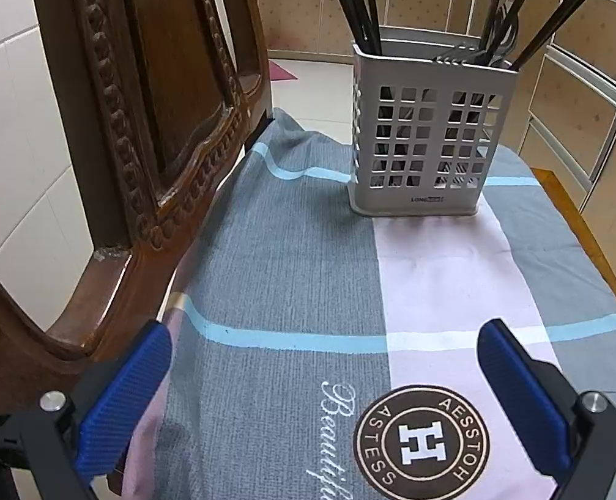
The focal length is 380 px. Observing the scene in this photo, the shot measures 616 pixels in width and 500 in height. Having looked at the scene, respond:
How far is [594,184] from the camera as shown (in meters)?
0.70

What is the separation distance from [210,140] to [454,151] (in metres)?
0.21

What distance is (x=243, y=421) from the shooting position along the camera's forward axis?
212 millimetres

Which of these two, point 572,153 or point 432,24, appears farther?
point 432,24

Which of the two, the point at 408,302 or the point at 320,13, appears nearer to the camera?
the point at 408,302

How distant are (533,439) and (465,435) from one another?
153mm

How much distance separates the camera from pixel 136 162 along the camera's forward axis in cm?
17.7

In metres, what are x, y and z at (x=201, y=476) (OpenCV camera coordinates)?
(-0.060, 0.129, 0.178)

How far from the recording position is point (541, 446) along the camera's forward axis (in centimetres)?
6.6

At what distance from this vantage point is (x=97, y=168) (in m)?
0.16

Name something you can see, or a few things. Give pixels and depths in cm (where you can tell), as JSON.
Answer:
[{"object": "grey slotted utensil holder", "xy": [431, 136], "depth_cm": 30.3}, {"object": "metal fork", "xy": [452, 54]}]

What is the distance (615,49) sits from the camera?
21.55 inches

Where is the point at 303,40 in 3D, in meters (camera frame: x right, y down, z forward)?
(-0.036, -1.270, 2.035)

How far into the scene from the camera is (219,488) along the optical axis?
17.8 centimetres

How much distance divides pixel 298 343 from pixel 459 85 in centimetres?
23.7

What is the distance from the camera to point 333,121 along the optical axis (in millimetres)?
1494

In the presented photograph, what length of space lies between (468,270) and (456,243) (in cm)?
3.5

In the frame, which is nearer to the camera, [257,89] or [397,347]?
[397,347]
